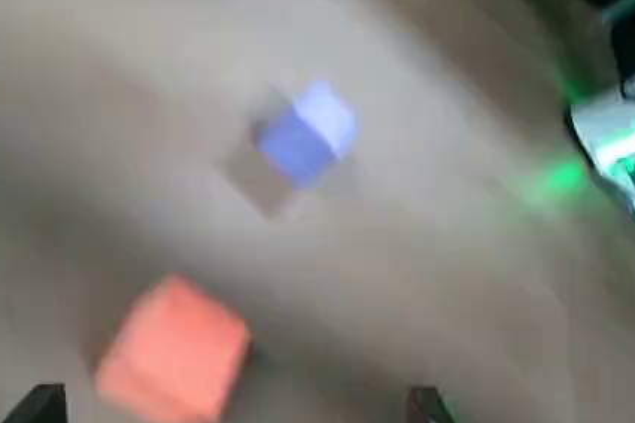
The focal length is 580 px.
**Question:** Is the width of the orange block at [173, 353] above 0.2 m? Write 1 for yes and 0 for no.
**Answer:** 0

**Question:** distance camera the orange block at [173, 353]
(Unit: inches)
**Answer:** 13.3 in

